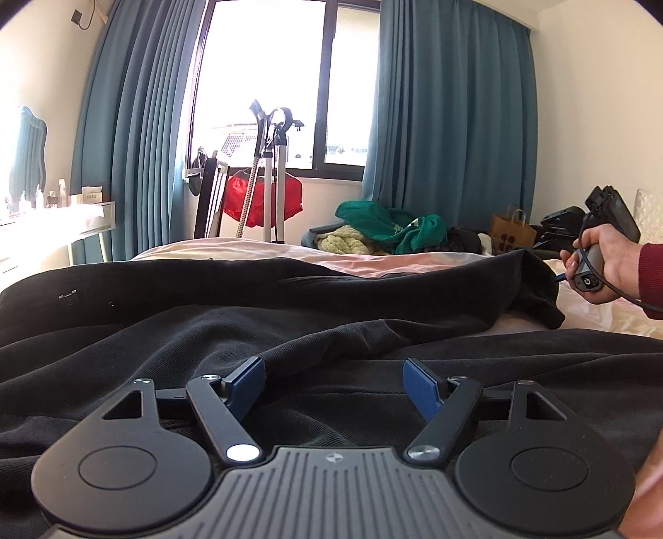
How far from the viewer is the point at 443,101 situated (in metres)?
1.635

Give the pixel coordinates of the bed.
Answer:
[373,258]

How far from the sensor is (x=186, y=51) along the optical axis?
1.298 m

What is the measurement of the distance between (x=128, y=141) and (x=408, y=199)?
1.802 meters

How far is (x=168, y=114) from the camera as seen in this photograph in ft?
4.630

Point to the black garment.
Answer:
(289, 314)

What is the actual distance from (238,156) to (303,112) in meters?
0.509

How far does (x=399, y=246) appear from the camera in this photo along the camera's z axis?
5.038ft

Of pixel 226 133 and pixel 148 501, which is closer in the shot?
pixel 148 501

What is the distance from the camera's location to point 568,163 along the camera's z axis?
4.947ft

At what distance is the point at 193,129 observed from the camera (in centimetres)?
170.8

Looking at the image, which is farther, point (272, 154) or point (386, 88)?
point (386, 88)

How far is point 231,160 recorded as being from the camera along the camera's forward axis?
1812mm

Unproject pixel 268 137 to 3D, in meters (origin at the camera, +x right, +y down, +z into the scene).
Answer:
(-0.275, -0.620, 1.153)

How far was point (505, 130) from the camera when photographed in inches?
68.91

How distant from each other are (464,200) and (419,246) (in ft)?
2.273

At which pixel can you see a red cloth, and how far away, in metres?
(257,200), 1.312 metres

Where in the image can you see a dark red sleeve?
(652, 282)

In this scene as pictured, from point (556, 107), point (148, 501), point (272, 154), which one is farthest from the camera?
point (556, 107)

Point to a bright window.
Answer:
(269, 83)

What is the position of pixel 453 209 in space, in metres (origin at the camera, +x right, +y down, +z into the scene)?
(0.763, -0.495, 1.824)

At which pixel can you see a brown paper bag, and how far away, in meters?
[511, 234], 1.683 meters

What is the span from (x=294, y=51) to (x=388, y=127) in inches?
34.82
